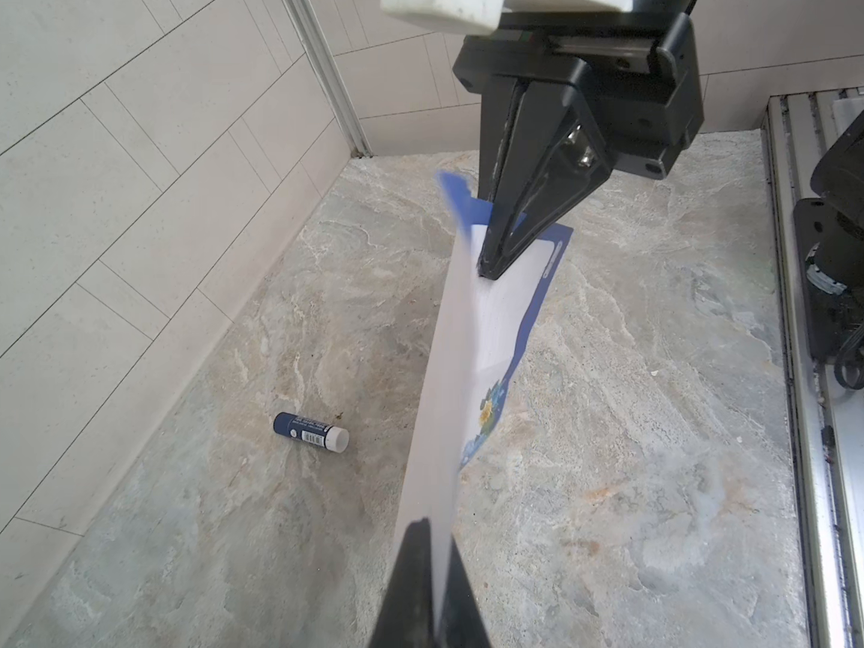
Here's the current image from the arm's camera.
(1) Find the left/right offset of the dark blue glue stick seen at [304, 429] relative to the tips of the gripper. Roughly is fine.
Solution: left: 0.13m
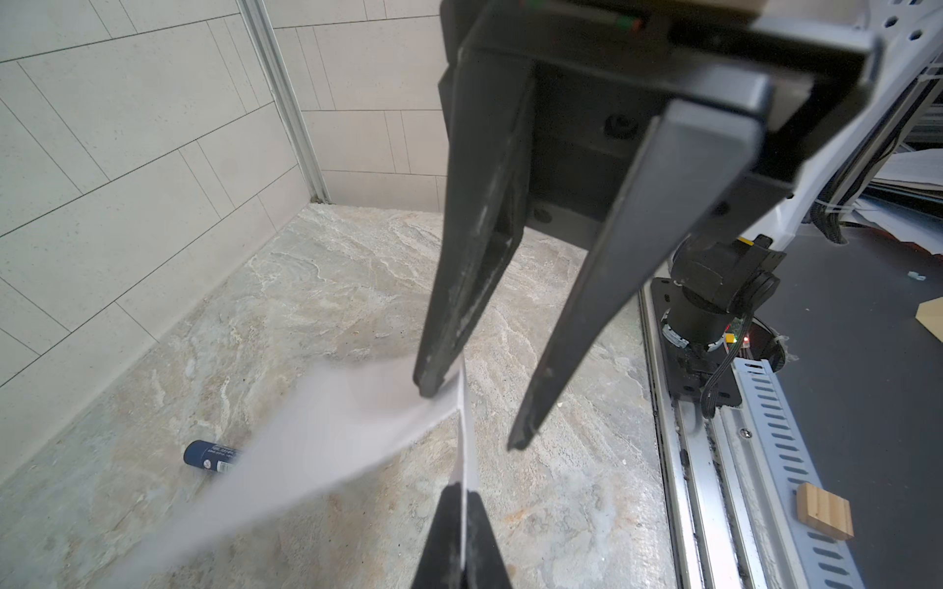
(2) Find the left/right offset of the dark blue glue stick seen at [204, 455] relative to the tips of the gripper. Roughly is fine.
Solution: left: 0.27m
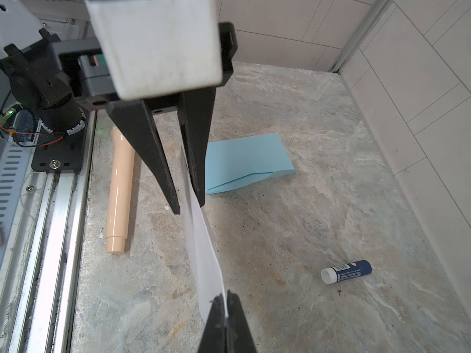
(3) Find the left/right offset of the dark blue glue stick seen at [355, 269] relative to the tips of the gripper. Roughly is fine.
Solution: right: 0.24m
